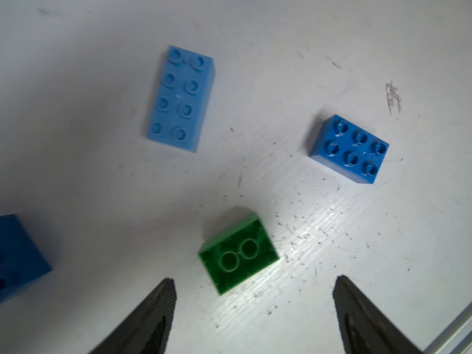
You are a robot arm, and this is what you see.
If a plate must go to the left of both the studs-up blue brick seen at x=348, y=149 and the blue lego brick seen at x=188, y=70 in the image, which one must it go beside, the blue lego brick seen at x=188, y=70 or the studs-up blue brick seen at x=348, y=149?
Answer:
The blue lego brick
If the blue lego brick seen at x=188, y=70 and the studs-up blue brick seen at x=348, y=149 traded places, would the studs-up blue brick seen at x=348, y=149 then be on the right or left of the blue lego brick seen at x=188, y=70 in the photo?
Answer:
Left
